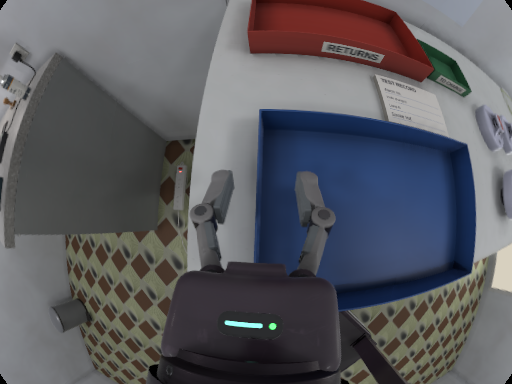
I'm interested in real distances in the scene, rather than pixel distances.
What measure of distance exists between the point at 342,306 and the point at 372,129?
0.171 meters

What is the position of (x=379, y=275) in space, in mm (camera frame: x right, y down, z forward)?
(132, 89, 158)

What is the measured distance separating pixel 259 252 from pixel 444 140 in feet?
0.843

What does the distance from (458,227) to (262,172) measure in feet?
0.925

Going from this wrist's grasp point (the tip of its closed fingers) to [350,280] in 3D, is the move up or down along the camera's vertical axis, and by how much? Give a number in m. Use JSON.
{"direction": "down", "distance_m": 0.092}

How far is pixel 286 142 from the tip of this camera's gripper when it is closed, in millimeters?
84

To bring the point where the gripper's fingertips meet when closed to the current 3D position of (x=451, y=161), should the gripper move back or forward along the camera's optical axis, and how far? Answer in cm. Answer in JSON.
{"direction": "forward", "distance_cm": 4.6}

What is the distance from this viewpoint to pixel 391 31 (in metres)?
0.204

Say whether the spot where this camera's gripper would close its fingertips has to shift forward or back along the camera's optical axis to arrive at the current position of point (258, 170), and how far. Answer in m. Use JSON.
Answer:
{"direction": "forward", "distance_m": 0.024}

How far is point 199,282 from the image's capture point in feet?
0.181

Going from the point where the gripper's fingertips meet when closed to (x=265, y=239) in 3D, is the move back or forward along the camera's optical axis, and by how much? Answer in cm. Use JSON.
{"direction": "forward", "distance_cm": 5.3}

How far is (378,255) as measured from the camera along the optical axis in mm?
161

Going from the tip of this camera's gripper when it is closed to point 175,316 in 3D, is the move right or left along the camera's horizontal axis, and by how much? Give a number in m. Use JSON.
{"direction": "left", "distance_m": 0.030}

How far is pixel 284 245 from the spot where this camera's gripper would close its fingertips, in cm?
7.6

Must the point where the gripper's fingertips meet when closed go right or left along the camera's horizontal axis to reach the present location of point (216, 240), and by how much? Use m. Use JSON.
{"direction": "left", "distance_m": 0.024}

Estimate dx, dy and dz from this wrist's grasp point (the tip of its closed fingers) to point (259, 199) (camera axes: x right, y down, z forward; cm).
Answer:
(-0.2, 0.9, 3.4)

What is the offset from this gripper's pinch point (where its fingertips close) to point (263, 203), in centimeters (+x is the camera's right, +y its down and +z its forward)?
(0.2, 1.3, 5.8)

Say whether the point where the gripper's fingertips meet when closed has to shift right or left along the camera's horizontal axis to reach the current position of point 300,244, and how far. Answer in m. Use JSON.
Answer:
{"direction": "right", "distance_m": 0.037}

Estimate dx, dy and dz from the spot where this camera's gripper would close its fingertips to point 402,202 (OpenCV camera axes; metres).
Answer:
(0.158, 0.014, 0.046)

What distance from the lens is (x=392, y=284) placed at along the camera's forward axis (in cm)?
15.5
